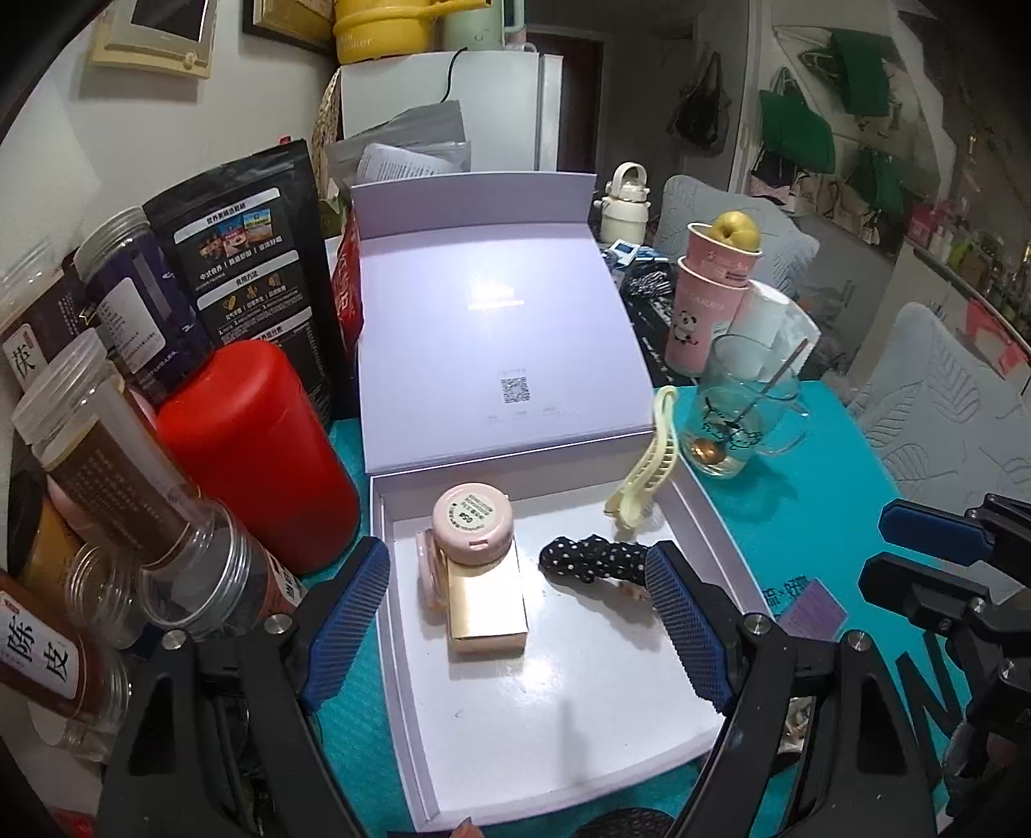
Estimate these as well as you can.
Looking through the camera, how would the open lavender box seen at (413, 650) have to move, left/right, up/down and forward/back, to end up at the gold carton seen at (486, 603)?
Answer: right by 49 mm, up by 42 mm, back by 10 mm
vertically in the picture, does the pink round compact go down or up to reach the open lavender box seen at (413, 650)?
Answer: down
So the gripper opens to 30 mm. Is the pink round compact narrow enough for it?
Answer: no
